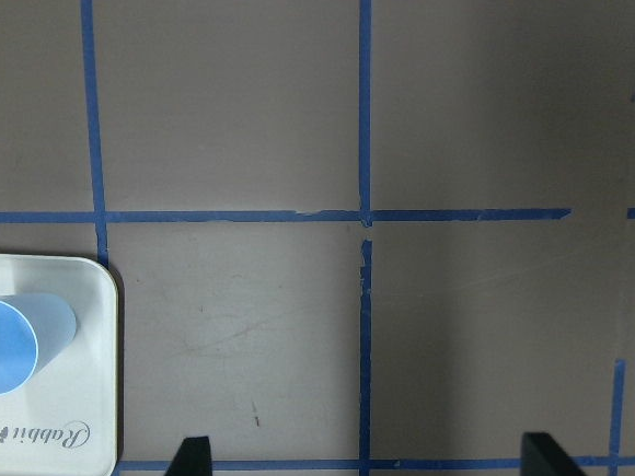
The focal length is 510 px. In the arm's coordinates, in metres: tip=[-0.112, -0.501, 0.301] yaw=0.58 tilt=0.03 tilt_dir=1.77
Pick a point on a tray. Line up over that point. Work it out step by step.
Tray: at (47, 433)
Where the gripper would land: (336, 297)
Offset right in the picture ≈ -0.277 m
Offset up in the picture ≈ -0.126 m
Picture right, in the arm's axes = (cos(yaw), sin(yaw)) = (cos(0.58), sin(0.58)) = (0.836, 0.548)
Picture up, in the arm's axes = (-sin(yaw), cos(yaw)) = (-0.548, 0.836)
Move = offset right * picture right + offset up * picture up = -0.277 * (0.836, 0.548) + (-0.126) * (-0.548, 0.836) = (-0.163, -0.257) m
New position = tip + move = (-0.112, -0.501) + (-0.163, -0.257) = (-0.275, -0.758) m
Distance to move = sqrt((-0.163)^2 + (-0.257)^2) = 0.304 m
Lined up to begin with (within 0.02 m)? 0.304 >= 0.02, so no
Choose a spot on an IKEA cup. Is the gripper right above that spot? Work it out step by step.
IKEA cup: at (22, 346)
Where the gripper would land: (336, 297)
Offset right in the picture ≈ -0.282 m
Offset up in the picture ≈ -0.036 m
Picture right, in the arm's axes = (cos(yaw), sin(yaw)) = (cos(0.58), sin(0.58)) = (0.836, 0.548)
Picture up, in the arm's axes = (-sin(yaw), cos(yaw)) = (-0.548, 0.836)
Move = offset right * picture right + offset up * picture up = -0.282 * (0.836, 0.548) + (-0.036) * (-0.548, 0.836) = (-0.216, -0.185) m
New position = tip + move = (-0.112, -0.501) + (-0.216, -0.185) = (-0.328, -0.686) m
Distance to move = sqrt((-0.216)^2 + (-0.185)^2) = 0.284 m
Lined up (within 0.02 m)? 0.284 >= 0.02, so no
